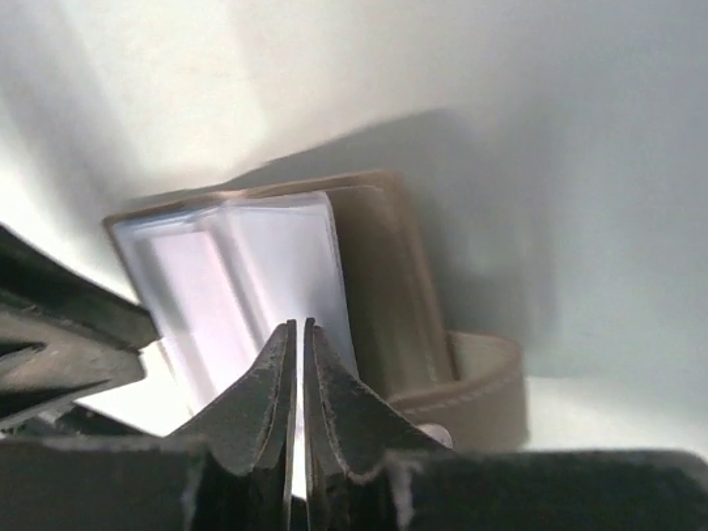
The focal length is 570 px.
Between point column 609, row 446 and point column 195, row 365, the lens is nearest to point column 609, row 446.
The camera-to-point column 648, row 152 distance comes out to 4.0 inches.
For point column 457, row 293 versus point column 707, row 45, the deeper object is point column 457, row 293.
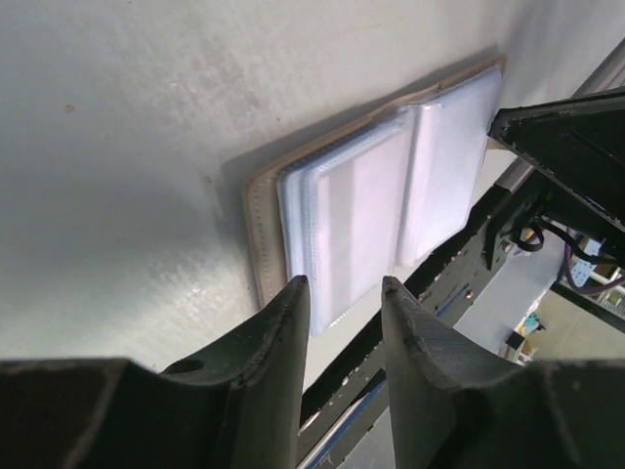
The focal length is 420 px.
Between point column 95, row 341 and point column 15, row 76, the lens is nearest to point column 15, row 76.
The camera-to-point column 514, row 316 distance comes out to 26.2 inches.
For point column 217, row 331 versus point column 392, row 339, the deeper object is point column 217, row 331.
